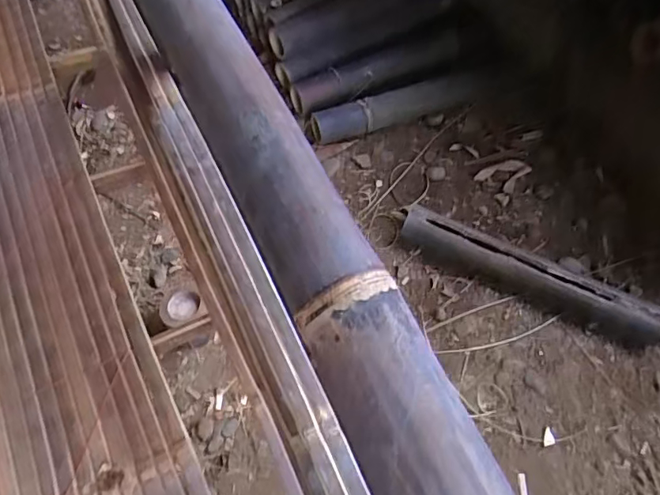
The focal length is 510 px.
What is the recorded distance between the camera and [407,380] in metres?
0.305

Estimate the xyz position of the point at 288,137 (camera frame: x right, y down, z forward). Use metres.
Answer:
(-0.031, -0.082, 0.384)

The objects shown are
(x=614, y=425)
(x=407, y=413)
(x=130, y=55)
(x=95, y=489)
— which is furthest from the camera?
(x=614, y=425)

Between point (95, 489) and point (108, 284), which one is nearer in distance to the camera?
point (95, 489)

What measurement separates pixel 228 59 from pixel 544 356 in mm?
684

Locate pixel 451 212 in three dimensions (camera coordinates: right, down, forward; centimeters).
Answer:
(23.0, -6.6, 96.7)

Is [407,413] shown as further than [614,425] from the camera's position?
No

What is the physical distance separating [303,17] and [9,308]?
80.7cm

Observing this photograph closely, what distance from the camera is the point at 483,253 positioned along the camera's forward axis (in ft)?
2.895

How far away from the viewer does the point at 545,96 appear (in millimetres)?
1079

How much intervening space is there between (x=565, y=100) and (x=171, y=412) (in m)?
0.991

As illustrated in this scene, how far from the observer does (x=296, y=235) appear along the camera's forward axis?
34.6 cm

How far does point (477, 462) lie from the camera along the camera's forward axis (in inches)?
11.36

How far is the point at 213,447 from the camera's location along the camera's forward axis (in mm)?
745

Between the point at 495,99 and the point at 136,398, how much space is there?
92.5 cm

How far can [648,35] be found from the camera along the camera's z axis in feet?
2.811

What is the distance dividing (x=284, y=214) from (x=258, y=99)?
108 millimetres

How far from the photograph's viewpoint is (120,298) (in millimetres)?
502

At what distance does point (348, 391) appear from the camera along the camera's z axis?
321mm

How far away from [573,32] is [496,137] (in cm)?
26.7

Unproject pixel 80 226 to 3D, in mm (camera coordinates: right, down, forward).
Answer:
(-259, -22, 531)

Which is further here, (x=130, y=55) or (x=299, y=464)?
(x=130, y=55)

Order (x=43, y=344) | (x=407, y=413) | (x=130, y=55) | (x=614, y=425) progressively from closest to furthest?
(x=407, y=413), (x=43, y=344), (x=130, y=55), (x=614, y=425)
